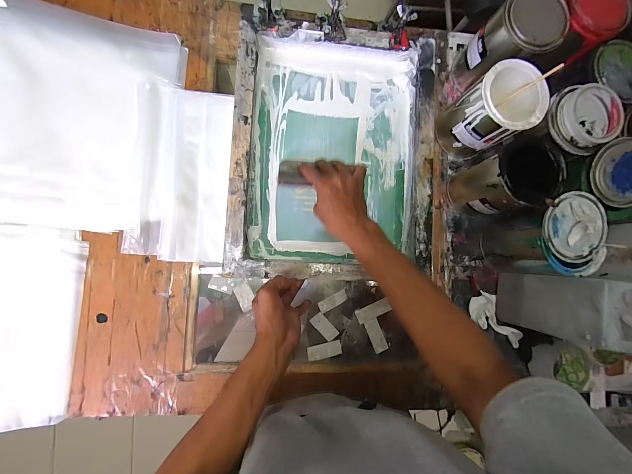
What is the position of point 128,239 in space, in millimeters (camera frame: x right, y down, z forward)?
(-319, 4, 490)

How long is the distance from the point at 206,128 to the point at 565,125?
0.592 m

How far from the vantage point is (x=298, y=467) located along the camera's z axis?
11.25 inches

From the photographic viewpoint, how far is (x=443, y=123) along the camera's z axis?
0.563 meters

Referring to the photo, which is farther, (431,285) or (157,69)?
(157,69)

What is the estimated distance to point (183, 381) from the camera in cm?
49.9

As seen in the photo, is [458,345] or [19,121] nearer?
[458,345]

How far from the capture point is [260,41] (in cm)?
52.4

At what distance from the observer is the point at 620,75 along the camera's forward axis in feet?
1.541

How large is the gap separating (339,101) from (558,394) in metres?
0.533

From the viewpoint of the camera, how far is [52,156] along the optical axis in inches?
18.83

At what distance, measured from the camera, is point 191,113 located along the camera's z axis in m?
0.517

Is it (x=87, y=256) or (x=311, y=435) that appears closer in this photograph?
(x=311, y=435)

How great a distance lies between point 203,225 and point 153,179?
11.7 centimetres

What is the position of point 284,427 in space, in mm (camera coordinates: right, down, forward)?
(-38, 231, 348)

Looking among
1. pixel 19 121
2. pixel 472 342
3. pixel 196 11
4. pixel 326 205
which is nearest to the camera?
pixel 472 342

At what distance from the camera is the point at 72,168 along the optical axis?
485 millimetres

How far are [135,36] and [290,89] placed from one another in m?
0.290

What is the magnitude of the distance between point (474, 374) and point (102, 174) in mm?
623

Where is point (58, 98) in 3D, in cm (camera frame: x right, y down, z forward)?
(-44.0, -23.7, 48.9)

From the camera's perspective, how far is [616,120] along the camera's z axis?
45.4cm

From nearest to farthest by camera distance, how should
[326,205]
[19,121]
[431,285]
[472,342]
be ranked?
1. [472,342]
2. [431,285]
3. [326,205]
4. [19,121]

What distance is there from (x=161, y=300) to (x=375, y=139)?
492 millimetres
